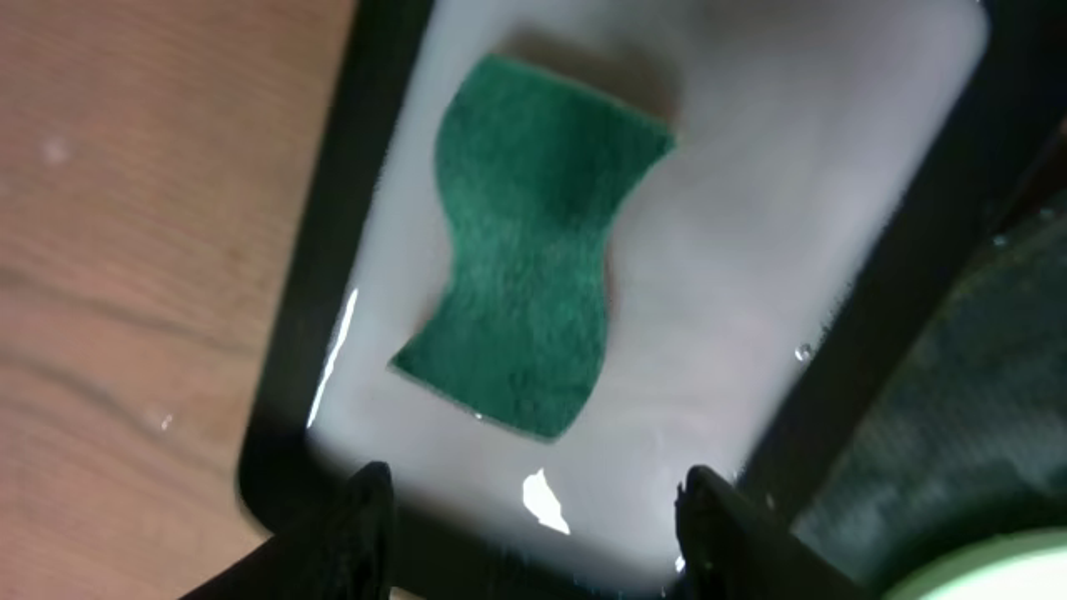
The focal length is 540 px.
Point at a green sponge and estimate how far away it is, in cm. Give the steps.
Position in the image: (546, 149)
Opposite edges: (469, 407), (573, 83)
Span in the image = √((573 − 469)² + (407 − 83)²) = 340 px
True span ≈ 11.0 cm
Depth = focal length × true span ÷ span in the image = 540 × 11.0 ÷ 340 = 17.5 cm
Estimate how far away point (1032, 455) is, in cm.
20.0
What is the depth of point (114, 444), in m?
0.25
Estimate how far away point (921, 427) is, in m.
0.20
